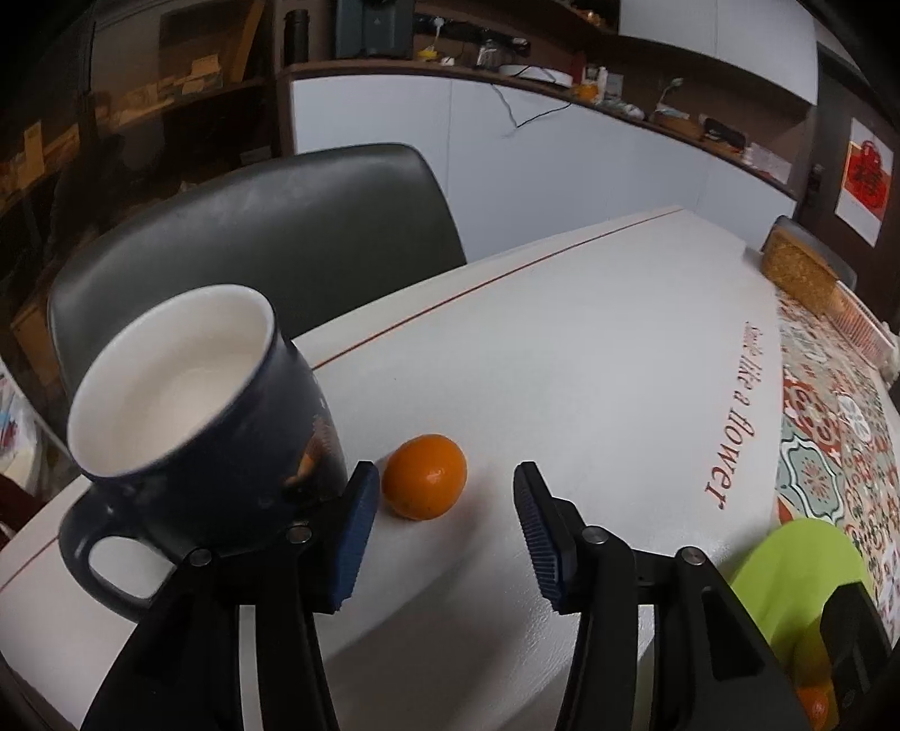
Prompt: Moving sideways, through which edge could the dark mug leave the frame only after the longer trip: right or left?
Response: right

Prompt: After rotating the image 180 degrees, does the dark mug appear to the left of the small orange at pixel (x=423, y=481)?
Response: no

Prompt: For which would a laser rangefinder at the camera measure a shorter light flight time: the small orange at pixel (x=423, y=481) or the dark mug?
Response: the dark mug

